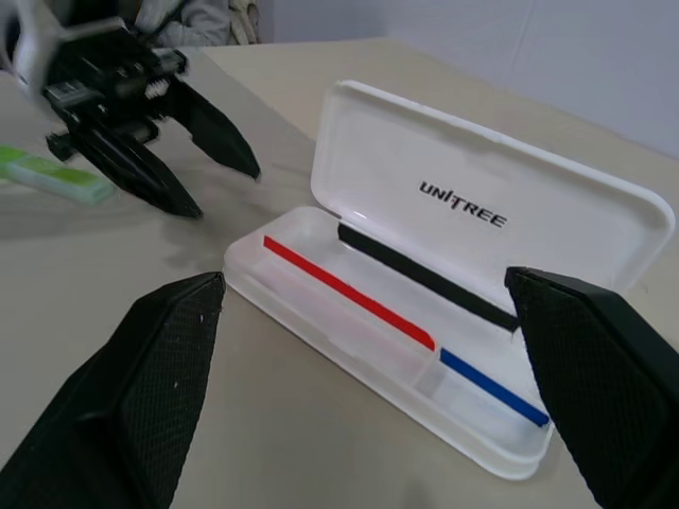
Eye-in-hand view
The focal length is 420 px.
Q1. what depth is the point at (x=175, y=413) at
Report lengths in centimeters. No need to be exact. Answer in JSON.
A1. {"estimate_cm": 7}

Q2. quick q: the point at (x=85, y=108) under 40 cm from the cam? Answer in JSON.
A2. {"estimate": true}

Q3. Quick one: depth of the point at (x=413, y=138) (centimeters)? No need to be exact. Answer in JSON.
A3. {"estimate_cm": 26}

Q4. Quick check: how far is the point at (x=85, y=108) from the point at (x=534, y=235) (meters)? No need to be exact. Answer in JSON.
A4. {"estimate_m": 0.26}

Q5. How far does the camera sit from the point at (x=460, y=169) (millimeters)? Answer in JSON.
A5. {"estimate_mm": 252}

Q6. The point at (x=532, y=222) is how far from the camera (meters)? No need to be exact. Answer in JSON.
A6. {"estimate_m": 0.24}

